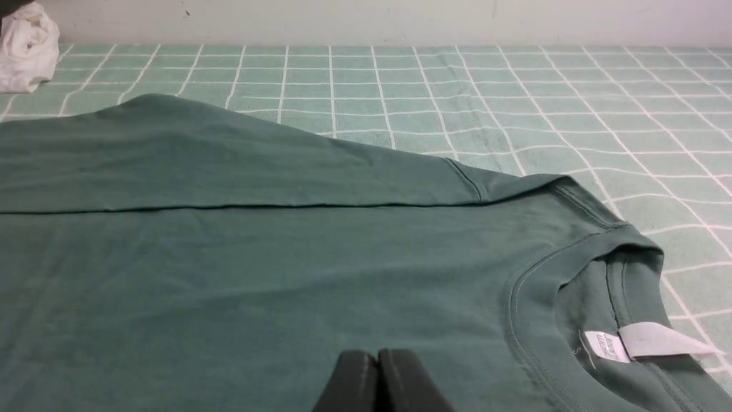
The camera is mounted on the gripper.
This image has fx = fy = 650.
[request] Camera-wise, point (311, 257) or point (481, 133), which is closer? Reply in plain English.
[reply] Between point (311, 257) and point (481, 133), the one more in the foreground is point (311, 257).
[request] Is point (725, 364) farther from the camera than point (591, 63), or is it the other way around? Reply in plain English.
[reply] Between point (725, 364) and point (591, 63), the object deeper in the scene is point (591, 63).
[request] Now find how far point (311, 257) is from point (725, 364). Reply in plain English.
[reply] The 3D distance between point (725, 364) and point (311, 257) comes to 23.5 cm.
